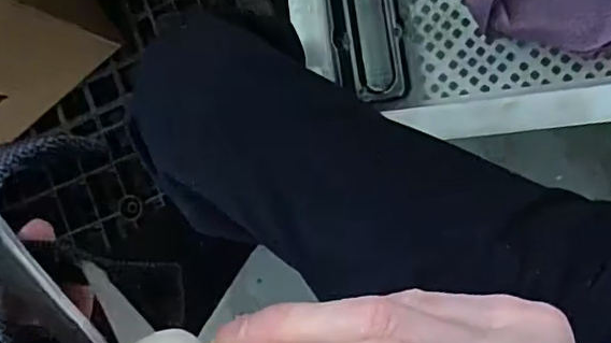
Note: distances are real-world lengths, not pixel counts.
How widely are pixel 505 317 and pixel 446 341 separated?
24 millimetres

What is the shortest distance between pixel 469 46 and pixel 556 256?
182 mm

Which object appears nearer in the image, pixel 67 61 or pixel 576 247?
pixel 576 247

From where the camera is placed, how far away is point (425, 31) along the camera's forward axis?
0.480 m

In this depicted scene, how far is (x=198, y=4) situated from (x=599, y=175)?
624mm

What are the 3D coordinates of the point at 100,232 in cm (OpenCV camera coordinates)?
(-28.9, 8.7, 93.0)

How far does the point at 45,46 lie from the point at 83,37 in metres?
0.057

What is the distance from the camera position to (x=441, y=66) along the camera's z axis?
47.9cm

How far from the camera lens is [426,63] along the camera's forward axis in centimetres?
48.0

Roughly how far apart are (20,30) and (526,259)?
65.4cm

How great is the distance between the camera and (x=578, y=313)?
35.1 centimetres

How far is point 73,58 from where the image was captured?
87.2 centimetres

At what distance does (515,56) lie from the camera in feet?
1.533

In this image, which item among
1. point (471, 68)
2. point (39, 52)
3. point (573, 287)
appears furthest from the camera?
point (39, 52)

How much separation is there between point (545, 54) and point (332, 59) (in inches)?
6.20

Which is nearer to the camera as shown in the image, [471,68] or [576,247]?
[576,247]

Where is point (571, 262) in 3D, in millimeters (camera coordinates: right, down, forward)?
(157, 54, 364)

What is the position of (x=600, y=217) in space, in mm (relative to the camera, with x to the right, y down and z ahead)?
(183, 29, 383)

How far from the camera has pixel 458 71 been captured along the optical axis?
47.6 cm

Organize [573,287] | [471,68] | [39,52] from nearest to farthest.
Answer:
[573,287]
[471,68]
[39,52]

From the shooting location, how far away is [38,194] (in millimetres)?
950

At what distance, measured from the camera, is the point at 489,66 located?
0.471m

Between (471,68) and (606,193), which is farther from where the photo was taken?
(606,193)
